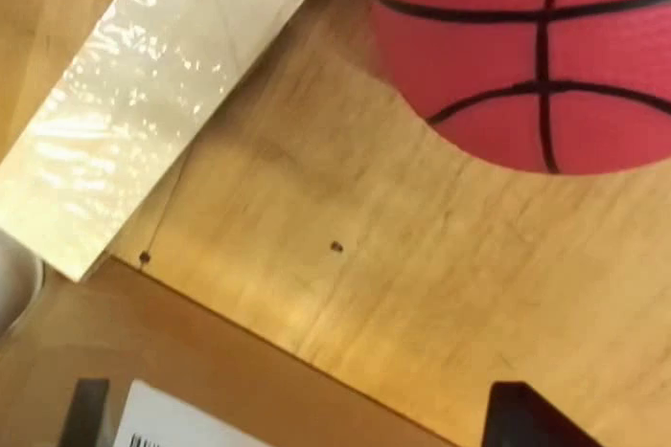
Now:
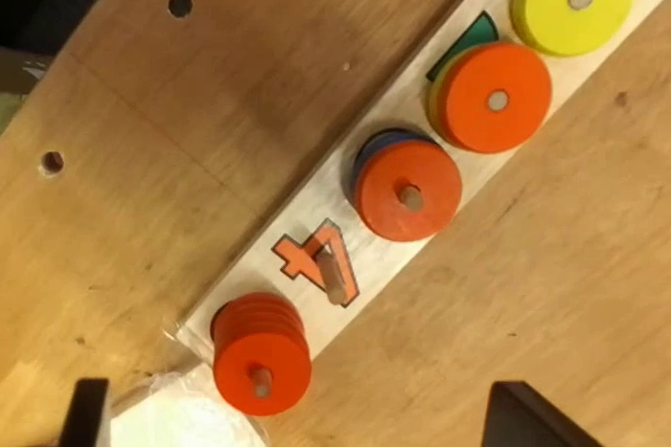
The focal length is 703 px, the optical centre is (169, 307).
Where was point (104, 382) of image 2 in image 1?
moved
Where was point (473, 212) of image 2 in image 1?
out of view
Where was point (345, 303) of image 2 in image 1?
out of view
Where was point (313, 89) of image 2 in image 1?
out of view
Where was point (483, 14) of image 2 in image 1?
out of view
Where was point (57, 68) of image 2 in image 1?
out of view
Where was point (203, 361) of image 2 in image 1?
out of view
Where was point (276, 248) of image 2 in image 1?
out of view
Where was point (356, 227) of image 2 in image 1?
out of view
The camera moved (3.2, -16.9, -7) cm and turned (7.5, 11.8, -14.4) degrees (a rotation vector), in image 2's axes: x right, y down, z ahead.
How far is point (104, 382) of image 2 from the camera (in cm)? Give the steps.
In image 1: it moved, so can't triangulate
Depth ≈ 15.2 cm
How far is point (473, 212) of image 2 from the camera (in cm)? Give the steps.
In image 1: out of view, so can't triangulate
Depth ≈ 28.9 cm
